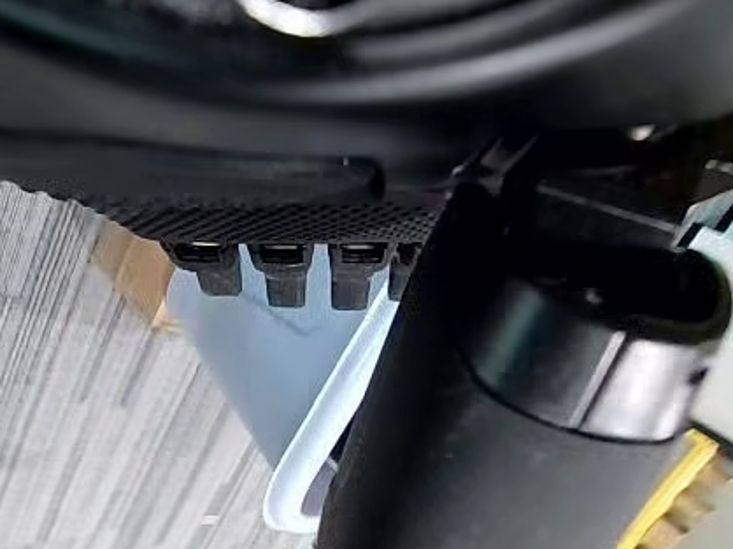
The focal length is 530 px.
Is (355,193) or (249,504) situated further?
(249,504)

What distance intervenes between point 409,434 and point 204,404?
91.4cm

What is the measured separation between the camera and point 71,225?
0.624m

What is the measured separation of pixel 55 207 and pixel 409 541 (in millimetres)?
667

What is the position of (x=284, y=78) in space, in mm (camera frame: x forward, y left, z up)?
(49, 7, 17)

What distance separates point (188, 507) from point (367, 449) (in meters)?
1.090

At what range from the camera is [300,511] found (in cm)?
36.4

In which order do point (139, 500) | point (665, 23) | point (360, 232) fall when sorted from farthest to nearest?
point (139, 500) → point (360, 232) → point (665, 23)

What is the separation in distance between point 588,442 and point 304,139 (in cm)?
4.1

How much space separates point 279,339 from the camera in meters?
0.403

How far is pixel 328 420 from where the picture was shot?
33.5 cm

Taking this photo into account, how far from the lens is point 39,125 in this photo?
0.171 feet

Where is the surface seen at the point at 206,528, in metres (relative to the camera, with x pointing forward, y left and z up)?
(1.059, 0.345, -0.545)

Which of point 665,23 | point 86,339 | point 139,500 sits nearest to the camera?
point 665,23

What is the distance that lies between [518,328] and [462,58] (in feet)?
0.079

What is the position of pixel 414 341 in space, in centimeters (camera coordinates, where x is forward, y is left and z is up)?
(5.9, -0.5, -0.8)

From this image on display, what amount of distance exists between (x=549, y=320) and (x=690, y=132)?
0.023 m

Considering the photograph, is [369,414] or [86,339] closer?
[369,414]

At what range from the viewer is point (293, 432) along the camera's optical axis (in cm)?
36.4

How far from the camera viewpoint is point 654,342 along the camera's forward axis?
4.9 cm

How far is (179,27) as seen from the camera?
0.047 meters

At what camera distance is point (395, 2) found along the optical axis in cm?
4.6

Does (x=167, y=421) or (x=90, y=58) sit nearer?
(x=90, y=58)
